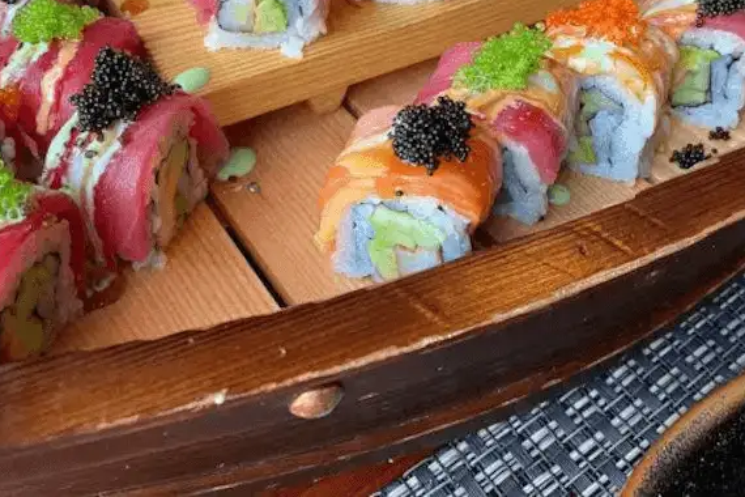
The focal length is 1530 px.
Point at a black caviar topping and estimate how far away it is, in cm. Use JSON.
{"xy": [118, 90], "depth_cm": 42.9}
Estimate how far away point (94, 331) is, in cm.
43.0
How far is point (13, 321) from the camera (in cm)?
40.2
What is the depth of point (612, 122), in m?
0.476
